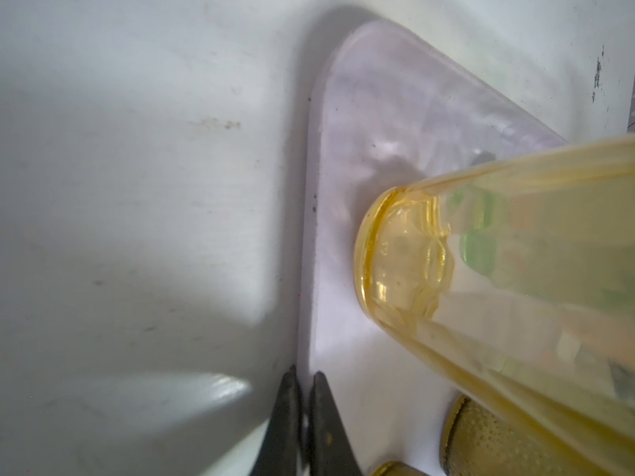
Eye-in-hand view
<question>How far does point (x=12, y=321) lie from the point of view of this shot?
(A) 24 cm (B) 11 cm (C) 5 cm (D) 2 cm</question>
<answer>C</answer>
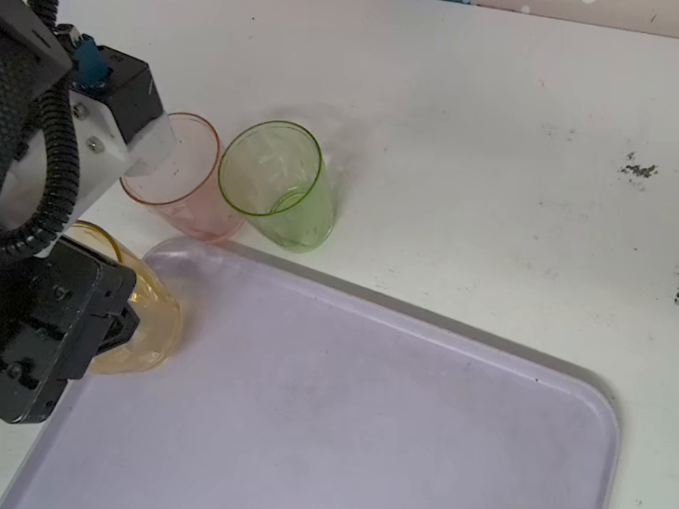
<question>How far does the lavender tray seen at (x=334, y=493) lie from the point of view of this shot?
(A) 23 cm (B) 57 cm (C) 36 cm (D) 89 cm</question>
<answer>C</answer>
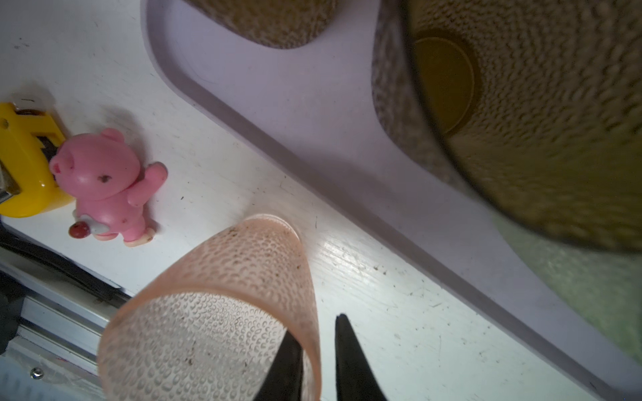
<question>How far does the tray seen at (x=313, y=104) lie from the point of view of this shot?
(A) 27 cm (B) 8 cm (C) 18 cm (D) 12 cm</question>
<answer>D</answer>
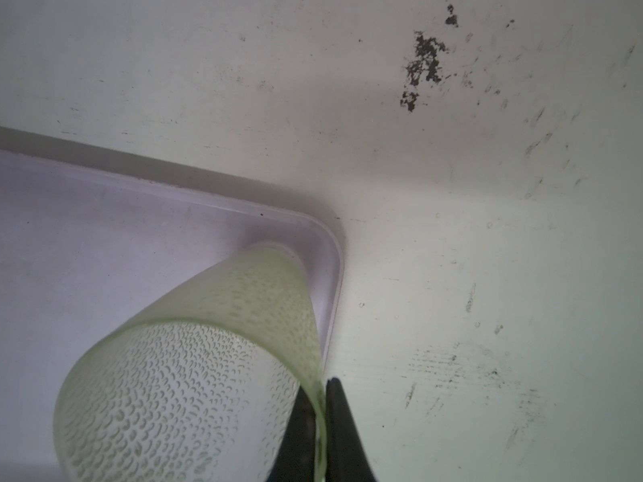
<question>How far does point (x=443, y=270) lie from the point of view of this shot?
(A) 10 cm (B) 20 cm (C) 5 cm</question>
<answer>B</answer>
